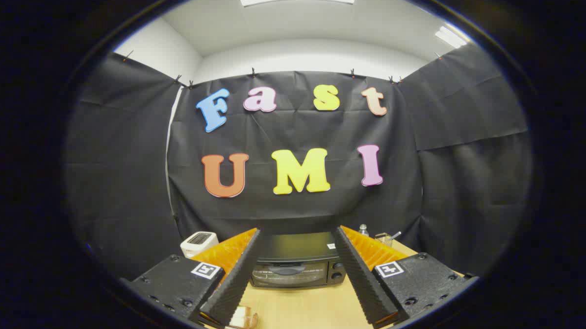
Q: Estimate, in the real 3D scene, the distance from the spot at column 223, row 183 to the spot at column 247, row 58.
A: Measured point to point, the spot at column 223, row 183 and the spot at column 247, row 58 are 135.3cm apart.
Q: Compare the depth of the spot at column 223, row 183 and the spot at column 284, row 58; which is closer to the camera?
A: Checking the spot at column 223, row 183 against the spot at column 284, row 58, the one with less depth is the spot at column 223, row 183.
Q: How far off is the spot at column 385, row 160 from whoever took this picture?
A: The z-distance from the camera to the spot at column 385, row 160 is 95.4cm.
